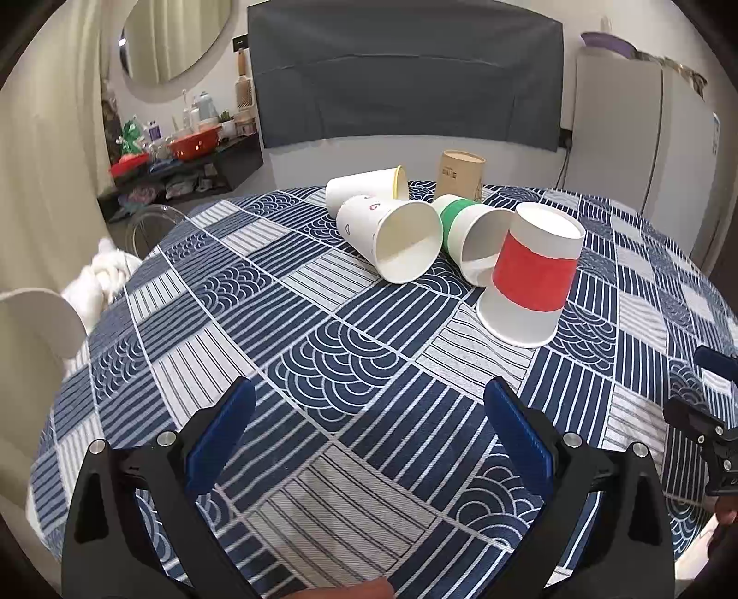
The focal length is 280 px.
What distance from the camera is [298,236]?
32.3 cm

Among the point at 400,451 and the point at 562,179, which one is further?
the point at 562,179

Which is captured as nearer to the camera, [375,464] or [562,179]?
[375,464]

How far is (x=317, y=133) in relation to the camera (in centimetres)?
85.9

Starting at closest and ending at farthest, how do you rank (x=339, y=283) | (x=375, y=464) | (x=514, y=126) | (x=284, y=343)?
(x=375, y=464), (x=284, y=343), (x=339, y=283), (x=514, y=126)

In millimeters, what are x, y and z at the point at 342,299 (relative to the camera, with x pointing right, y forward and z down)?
(-21, 236, -1)

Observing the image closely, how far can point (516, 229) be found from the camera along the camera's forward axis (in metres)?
0.161

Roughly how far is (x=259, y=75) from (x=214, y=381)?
101.9cm

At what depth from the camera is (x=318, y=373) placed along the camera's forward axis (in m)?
0.183

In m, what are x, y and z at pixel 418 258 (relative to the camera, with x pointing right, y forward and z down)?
(0.047, 0.259, -0.040)

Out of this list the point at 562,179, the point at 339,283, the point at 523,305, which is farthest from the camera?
the point at 562,179

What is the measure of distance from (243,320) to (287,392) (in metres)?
0.085

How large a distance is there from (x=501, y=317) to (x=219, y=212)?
17.35 inches

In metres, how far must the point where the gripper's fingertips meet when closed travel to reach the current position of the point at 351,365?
0.058

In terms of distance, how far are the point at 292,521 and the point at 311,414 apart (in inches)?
2.64

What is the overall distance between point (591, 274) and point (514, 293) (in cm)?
17.8

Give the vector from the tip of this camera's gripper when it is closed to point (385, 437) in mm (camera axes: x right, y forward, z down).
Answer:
(10, 16, 42)

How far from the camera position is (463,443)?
14.0cm

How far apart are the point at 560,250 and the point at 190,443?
0.657 ft

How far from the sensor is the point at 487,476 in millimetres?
123

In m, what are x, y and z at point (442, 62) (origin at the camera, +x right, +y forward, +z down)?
(0.249, 0.669, -0.794)

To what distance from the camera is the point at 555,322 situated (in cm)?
18.0

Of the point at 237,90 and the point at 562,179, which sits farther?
the point at 562,179

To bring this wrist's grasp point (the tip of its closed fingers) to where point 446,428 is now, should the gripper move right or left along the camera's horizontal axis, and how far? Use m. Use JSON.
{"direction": "right", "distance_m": 0.046}

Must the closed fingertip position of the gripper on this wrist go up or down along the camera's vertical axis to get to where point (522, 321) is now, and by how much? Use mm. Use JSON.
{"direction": "up", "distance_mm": 20}

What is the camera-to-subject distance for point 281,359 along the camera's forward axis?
0.629 ft

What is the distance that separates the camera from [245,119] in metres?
0.779
